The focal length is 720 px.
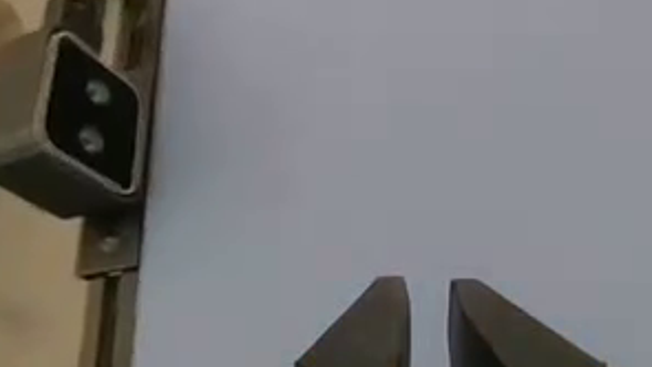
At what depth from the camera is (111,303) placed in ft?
0.78

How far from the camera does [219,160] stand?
0.809 feet

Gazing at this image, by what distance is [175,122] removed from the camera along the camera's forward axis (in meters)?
0.26

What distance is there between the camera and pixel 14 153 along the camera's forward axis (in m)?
0.21

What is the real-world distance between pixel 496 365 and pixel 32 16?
1.78 metres

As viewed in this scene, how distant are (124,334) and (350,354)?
0.553ft

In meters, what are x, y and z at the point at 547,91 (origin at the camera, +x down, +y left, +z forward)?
(-0.027, -0.067, 0.213)

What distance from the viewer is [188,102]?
0.26m

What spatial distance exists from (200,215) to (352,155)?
5.5 cm

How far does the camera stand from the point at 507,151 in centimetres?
20.9

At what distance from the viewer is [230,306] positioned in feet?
0.72

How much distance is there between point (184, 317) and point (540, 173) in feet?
0.38

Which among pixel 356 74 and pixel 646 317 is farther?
pixel 356 74

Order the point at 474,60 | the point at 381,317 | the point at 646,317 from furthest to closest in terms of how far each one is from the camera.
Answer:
the point at 474,60
the point at 646,317
the point at 381,317

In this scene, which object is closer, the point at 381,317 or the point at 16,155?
the point at 381,317

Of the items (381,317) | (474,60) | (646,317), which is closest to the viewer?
(381,317)

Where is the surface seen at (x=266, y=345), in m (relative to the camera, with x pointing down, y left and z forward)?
(0.047, 0.017, 0.211)

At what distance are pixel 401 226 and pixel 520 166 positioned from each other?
1.52 inches

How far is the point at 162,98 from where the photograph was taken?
26.9 centimetres

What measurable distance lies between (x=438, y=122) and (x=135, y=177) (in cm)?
10.1

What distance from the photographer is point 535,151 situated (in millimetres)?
206

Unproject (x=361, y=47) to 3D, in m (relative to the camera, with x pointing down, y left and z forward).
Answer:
(-0.046, -0.012, 0.246)

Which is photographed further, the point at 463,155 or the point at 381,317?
the point at 463,155
